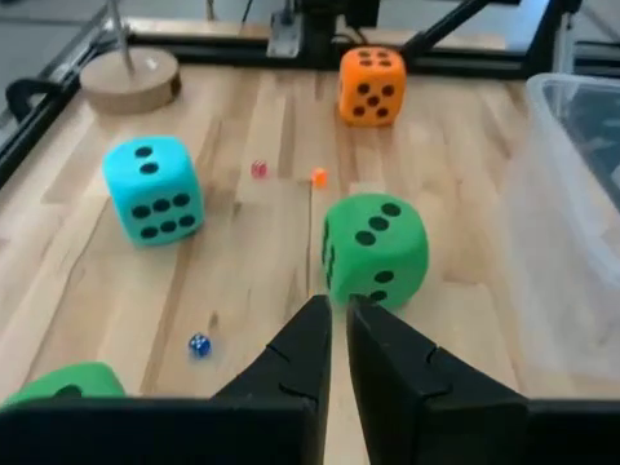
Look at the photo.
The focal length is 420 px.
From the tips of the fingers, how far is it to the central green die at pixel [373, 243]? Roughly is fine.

Distance is 9in.

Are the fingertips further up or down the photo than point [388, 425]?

The fingertips are further up in the photo.

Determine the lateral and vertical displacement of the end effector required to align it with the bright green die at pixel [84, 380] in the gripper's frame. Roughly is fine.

Go 6in left and 4in down.

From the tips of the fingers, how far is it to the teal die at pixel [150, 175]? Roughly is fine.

Distance is 13in.

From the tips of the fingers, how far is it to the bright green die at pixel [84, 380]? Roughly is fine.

Distance is 8in.

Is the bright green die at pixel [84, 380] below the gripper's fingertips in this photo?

Yes.

